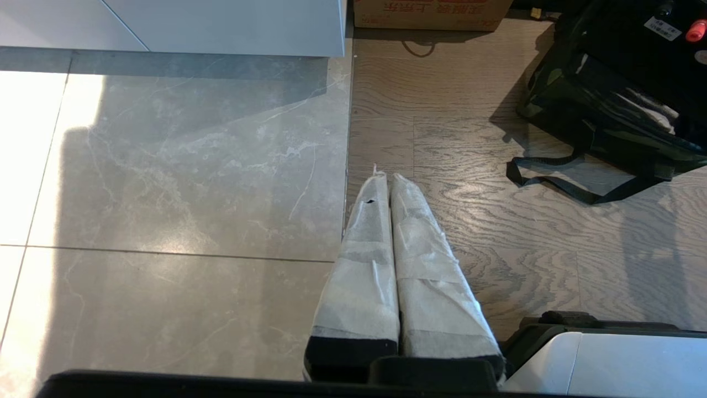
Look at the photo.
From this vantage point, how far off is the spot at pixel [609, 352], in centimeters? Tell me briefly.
About 37.6 cm from the camera.

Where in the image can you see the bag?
[575, 104]

